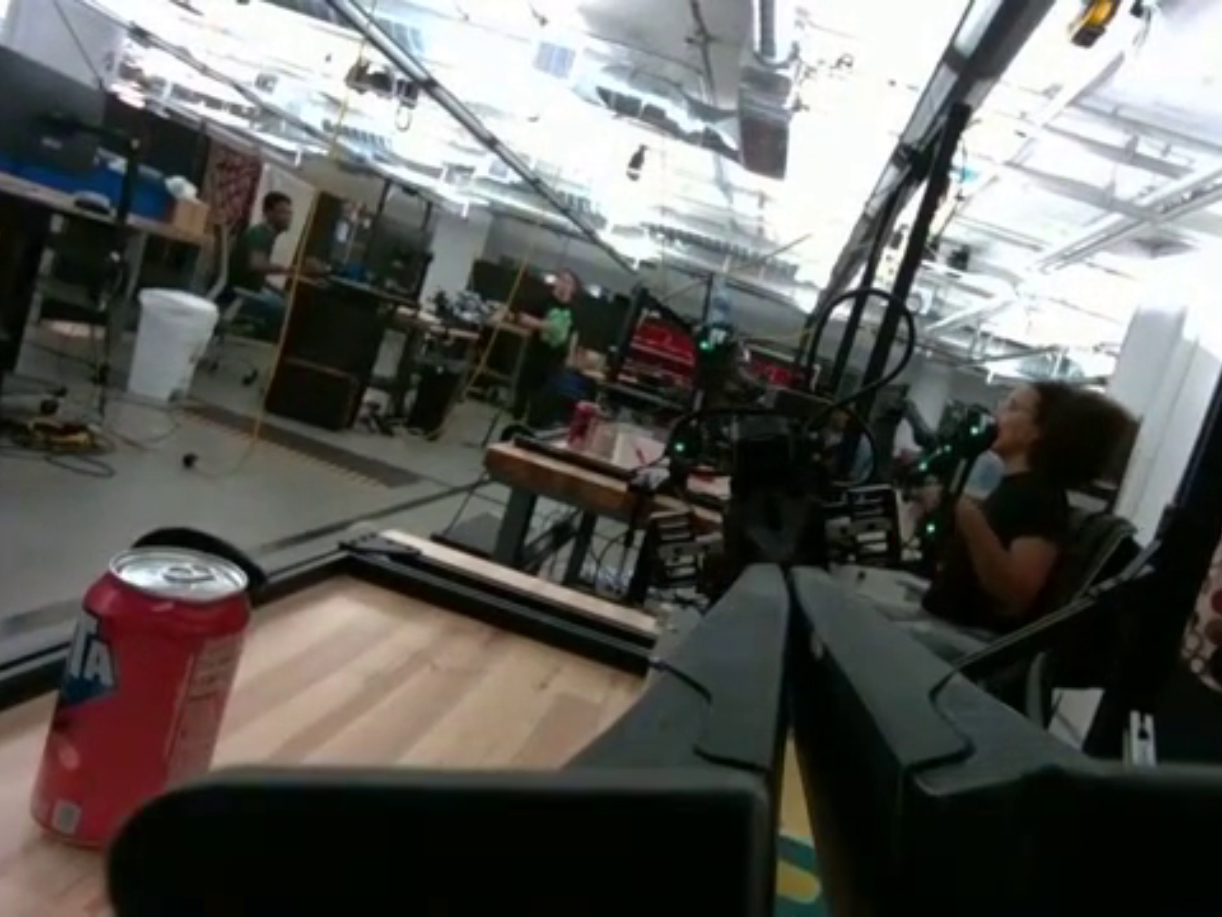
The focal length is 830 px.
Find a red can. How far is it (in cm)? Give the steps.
Pixel: (156, 650)
Endpoints: (100, 845), (183, 550)
Span in the image = √((183 − 100)² + (845 − 550)²) = 306 px
Physical span ≈ 13.3 cm
Distance = focal length × physical span ÷ span in the image = 830 × 13.3 ÷ 306 = 36.1 cm
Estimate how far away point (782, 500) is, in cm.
60.4
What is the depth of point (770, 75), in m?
4.43
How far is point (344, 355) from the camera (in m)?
5.34
